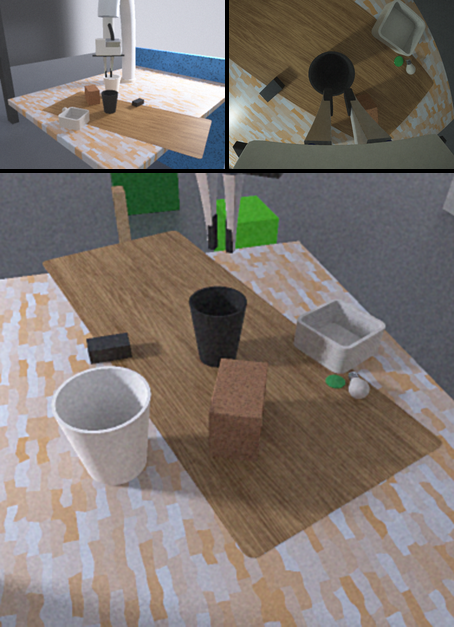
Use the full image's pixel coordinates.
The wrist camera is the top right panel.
From the camera, how far is the bulb at (410, 67)? Use centimeters.
Answer:
Approximately 28.6 cm.
From the camera, how far is point (431, 83)? Use centimeters.
Answer:
Approximately 33.0 cm.
From the camera, how far is the block at (272, 89)? Use centimeters.
Answer:
Approximately 26.9 cm.
From the camera, how far is point (287, 58)? Use centimeters.
Answer:
Approximately 27.1 cm.
From the camera, how far is the tray at (398, 27)? Use centimeters.
Answer:
Approximately 26.9 cm.
From the camera, how far is the coin at (398, 61)? Use centimeters.
Answer:
Approximately 29.7 cm.
